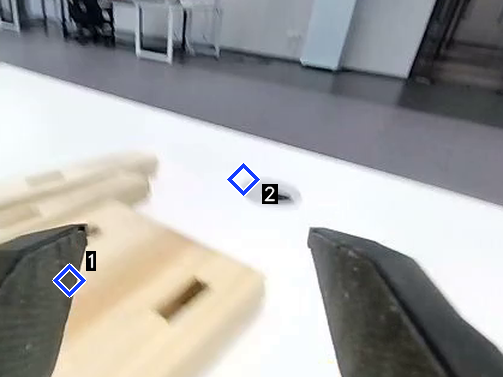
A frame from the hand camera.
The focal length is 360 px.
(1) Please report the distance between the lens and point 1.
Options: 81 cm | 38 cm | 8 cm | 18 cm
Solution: 8 cm
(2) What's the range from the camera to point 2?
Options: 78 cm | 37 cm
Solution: 37 cm
